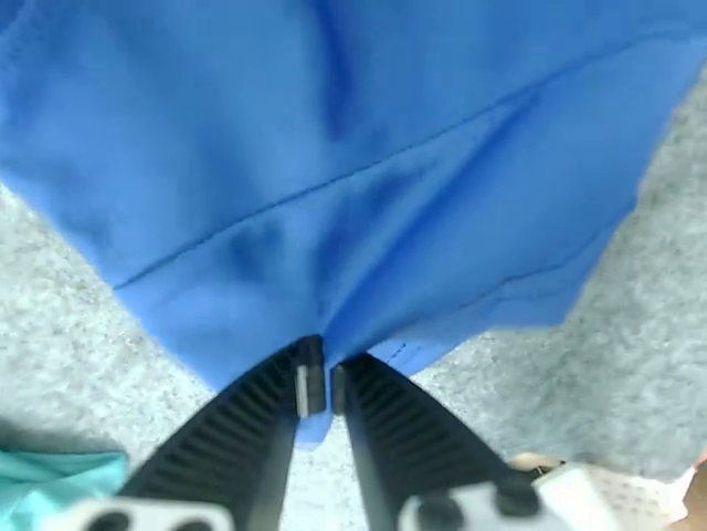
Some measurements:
From the viewpoint of this photo, the surface at (135, 489) is 80 mm away.
The image puts the surface at (345, 482) at a depth of 229 mm.
The z-distance from the camera to the surface at (92, 250) is 150 mm.
